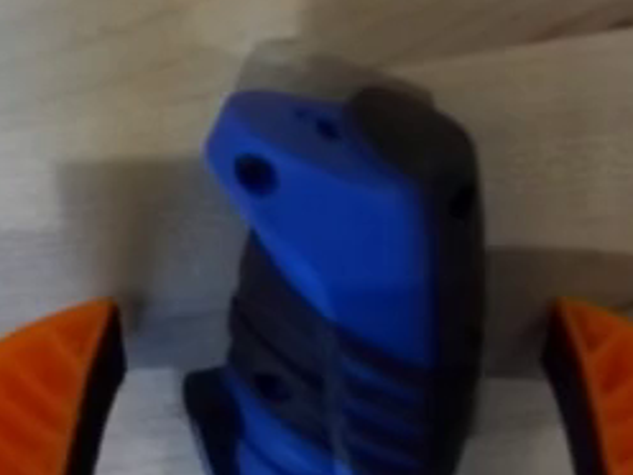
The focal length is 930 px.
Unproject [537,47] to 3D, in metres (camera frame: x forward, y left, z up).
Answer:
(0.163, -0.038, 0.032)

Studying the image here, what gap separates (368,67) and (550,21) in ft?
0.103

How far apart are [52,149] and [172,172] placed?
2.2 centimetres

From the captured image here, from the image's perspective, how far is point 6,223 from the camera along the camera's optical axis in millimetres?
182

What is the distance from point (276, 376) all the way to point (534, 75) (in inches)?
2.73

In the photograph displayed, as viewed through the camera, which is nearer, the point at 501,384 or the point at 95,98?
the point at 95,98

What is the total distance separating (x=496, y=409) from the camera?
20.7 cm

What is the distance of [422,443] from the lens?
16.7 centimetres

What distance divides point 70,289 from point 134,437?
0.141 ft

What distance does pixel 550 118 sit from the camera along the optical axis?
0.170 meters

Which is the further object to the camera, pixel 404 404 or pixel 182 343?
pixel 182 343

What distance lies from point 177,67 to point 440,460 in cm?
8.8

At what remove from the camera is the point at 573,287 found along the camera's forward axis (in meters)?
0.189

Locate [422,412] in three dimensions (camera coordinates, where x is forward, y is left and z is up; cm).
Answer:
(16.2, -1.9, -3.1)

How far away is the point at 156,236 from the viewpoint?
18.3 centimetres

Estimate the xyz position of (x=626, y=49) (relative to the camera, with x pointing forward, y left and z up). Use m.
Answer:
(0.164, -0.053, 0.032)

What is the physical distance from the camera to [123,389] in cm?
20.4

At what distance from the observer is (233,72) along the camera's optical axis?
16.6 cm

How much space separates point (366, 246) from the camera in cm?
14.7
